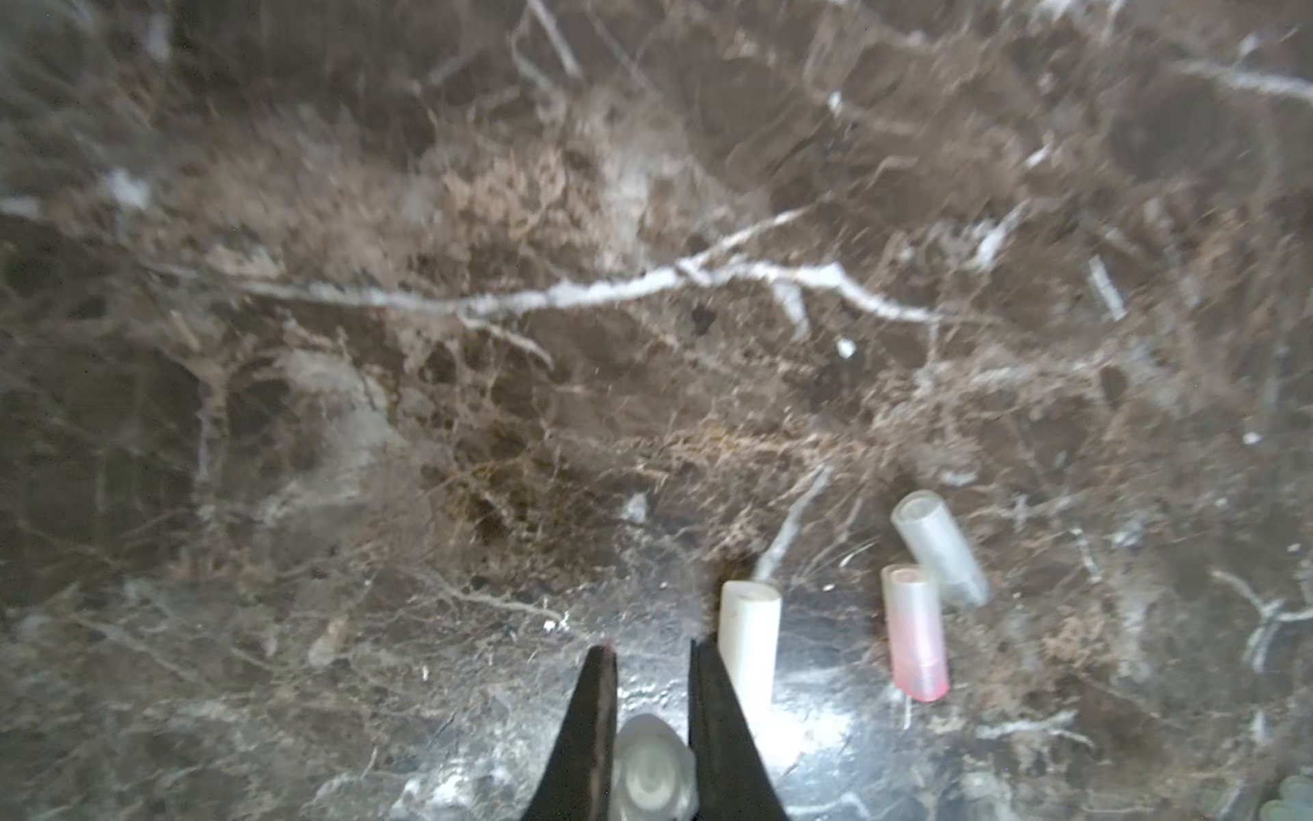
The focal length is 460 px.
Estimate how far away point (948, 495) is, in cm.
16.0
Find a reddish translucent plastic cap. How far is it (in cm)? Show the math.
Pixel: (909, 585)
Edge pixels: (890, 635), (942, 629)
Size in the image = √((942 - 890)² + (635 - 629)²) = 52 px
True size ≈ 1.5 cm
Depth = focal length · true size / size in the image = 460 · 1.5 / 52 = 13.3 cm
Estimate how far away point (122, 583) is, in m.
0.10
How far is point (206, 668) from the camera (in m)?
0.11
